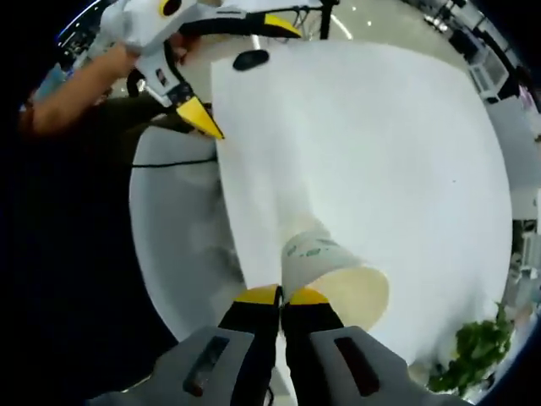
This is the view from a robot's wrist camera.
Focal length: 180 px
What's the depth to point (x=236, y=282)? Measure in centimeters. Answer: ~37.6 cm.
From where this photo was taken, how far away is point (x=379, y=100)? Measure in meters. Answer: ~0.338 m.
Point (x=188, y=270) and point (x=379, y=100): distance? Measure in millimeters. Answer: ~569 mm.
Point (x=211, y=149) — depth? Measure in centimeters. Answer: ~35.9 cm.
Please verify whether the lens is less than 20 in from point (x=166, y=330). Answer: Yes.
